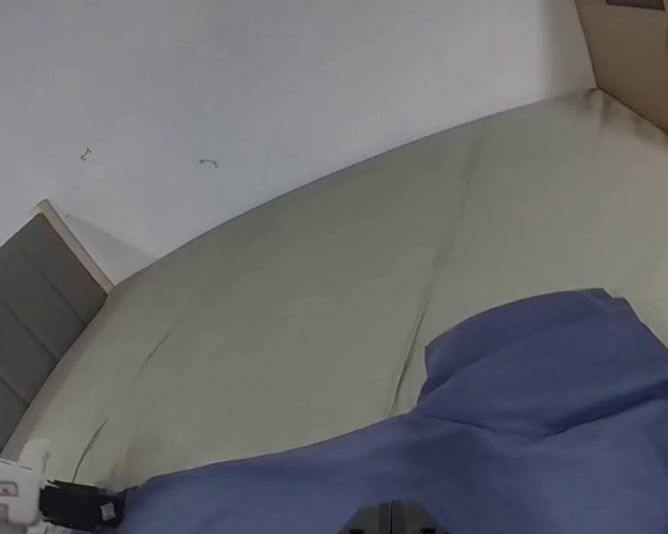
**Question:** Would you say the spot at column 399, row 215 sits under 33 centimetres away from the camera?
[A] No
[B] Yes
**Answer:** A

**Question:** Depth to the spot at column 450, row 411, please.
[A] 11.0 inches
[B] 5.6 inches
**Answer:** A

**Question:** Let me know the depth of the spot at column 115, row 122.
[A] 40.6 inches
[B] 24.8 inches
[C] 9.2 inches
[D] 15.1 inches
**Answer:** A

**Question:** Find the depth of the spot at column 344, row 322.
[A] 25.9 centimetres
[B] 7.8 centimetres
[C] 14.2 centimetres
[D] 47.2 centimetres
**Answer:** D

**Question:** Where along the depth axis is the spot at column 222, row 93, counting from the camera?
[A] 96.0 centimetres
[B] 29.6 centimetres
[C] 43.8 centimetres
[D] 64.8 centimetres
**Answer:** A

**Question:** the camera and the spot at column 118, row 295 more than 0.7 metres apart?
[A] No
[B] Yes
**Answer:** B

